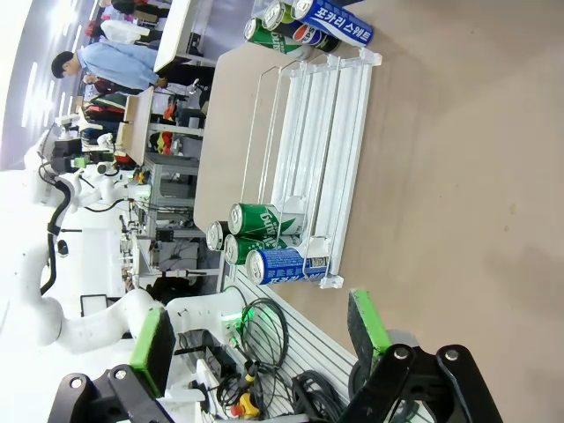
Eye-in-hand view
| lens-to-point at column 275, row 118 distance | 68.6 cm. |
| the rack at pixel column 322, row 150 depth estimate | 55.2 cm. |
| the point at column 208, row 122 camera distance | 102.0 cm. |
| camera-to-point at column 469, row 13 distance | 31.2 cm. |
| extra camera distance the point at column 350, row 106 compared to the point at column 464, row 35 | 17.1 cm. |
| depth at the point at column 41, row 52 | 372.8 cm. |
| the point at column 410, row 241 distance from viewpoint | 40.9 cm. |
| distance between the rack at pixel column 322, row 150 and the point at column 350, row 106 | 9.5 cm. |
